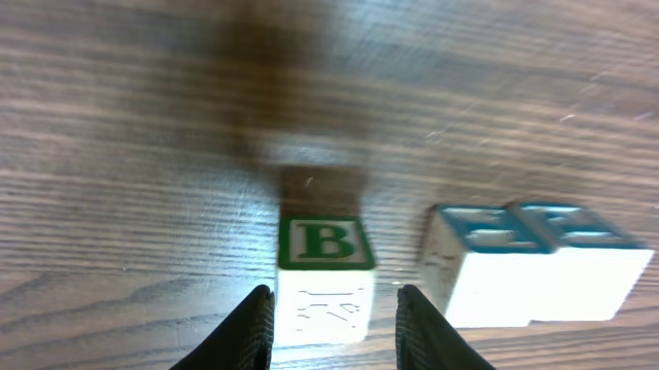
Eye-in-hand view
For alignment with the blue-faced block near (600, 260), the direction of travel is right.
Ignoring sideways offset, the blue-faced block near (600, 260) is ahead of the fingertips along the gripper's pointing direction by 1.2 centimetres.
